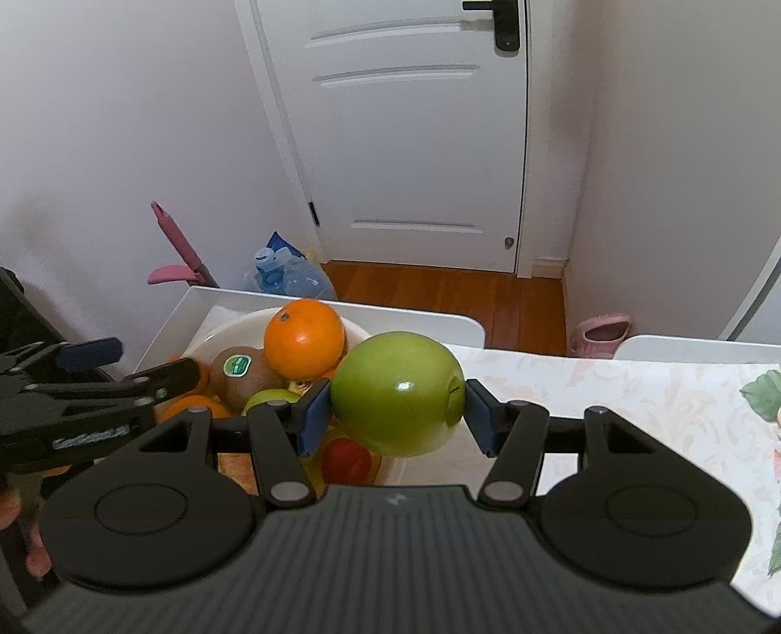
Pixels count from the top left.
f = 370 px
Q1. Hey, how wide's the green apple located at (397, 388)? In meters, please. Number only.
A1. 0.047

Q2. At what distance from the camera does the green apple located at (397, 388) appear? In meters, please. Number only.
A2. 0.112

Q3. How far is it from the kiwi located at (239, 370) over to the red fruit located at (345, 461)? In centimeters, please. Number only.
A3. 9.7

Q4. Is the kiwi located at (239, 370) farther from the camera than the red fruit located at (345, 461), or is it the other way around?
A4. kiwi

